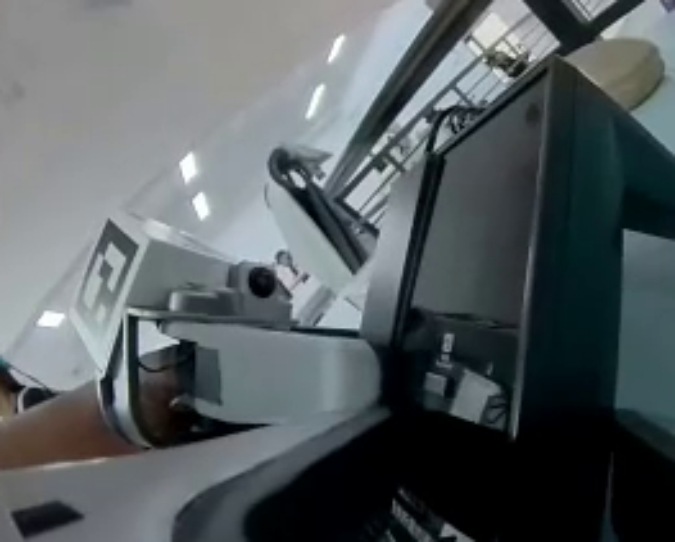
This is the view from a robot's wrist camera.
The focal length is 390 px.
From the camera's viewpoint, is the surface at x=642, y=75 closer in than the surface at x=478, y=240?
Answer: No
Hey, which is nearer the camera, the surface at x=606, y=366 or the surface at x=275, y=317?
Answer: Closer: the surface at x=606, y=366
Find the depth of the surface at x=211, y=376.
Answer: I'd estimate 5.8 inches.
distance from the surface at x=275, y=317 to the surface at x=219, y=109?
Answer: That's roughly 165.5 inches.
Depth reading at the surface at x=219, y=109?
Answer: The camera is 154.6 inches from the surface at x=219, y=109.
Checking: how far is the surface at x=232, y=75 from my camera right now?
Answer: Estimated at 152.0 inches.
